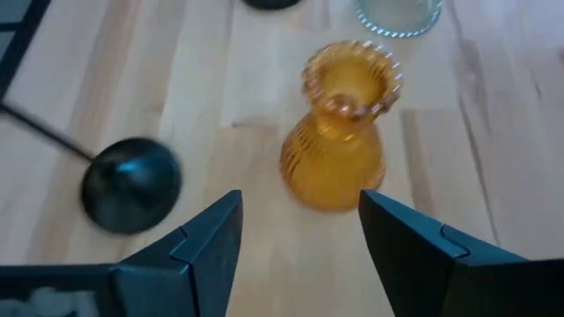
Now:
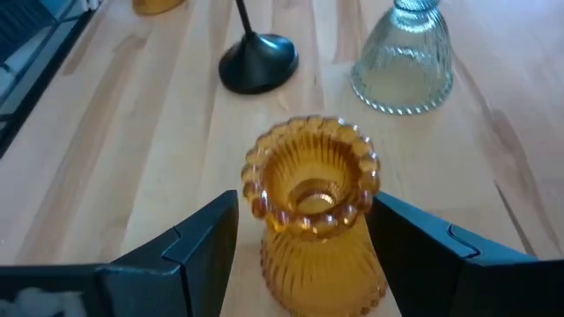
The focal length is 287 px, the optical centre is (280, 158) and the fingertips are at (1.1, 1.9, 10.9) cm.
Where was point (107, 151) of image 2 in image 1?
[135, 52]
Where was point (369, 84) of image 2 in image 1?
[371, 9]
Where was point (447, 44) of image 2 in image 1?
out of view
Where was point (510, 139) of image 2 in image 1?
[474, 61]
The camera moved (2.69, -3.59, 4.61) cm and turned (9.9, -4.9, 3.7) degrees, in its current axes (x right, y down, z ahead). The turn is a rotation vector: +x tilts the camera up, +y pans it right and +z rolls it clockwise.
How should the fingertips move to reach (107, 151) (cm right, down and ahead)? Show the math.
In image 1: (135, 52)
Lens distortion: small
With the camera's turn undone = (135, 52) rotated by (-9.9, 4.9, -3.7) degrees = (166, 116)
Shift in x = 166 - 107 = 59 px
Pixels from centre = 166 - 280 = -114 px
Depth = (focal length * move right - pixels from centre * move ahead) / shift = (287 * 2.69 - (-114) * 4.61) / 59 = (772.03 - (-525.54)) / 59 = 1297.57 / 59 = 22.0 cm
Right of the camera = (x - centre x) * depth / focal length = (107 - 280) * 22.0 / 287 = -13.3 cm
Down from the camera = (y - centre y) * depth / focal length = (151 - 158) * 22.0 / 287 = -0.5 cm
Offset = (right, down, depth) - fingertips = (-13.3, -0.5, 22.0) - (1.1, 1.9, 10.9) = (-14.4, -2.4, 11.1) cm
Is that point where the fingertips would close? no
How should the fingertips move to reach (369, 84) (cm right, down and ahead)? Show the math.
In image 1: (371, 9)
Lens distortion: small, but the parallax is too slight for a reliable depth
Depth by eye ≈ 20.2 cm
Right of the camera = (x - centre x) * depth / focal length = (369 - 280) * 20.2 / 287 = 6.3 cm
Down from the camera = (y - centre y) * depth / focal length = (84 - 158) * 20.2 / 287 = -5.2 cm
Offset = (right, down, depth) - fingertips = (6.3, -5.2, 20.2) - (1.1, 1.9, 10.9) = (5.2, -7.1, 9.3) cm
Is that point where the fingertips would close? no
